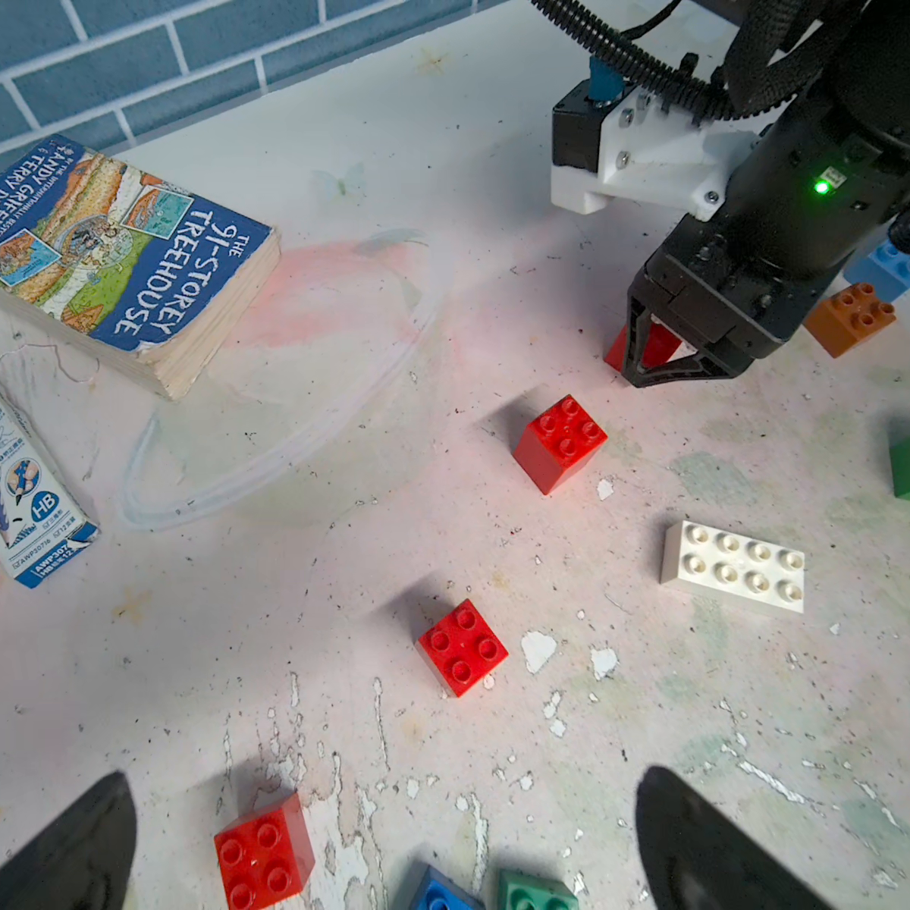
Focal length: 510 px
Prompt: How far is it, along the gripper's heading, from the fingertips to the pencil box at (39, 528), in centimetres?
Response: 19.1 cm forward.

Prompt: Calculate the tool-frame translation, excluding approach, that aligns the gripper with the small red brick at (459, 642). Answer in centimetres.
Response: Move 3.5 cm right and 8.4 cm down.

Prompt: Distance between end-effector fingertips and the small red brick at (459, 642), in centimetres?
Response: Close to 15.4 cm.

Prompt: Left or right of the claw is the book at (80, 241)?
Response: Left.

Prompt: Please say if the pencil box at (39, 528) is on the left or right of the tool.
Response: Left, as far as I can tell.

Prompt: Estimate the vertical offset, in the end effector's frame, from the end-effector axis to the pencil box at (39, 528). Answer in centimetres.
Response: Move the gripper 6.5 cm down.

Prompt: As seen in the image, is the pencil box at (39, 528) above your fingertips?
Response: Yes.

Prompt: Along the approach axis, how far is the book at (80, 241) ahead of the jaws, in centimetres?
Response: Close to 31.0 cm.

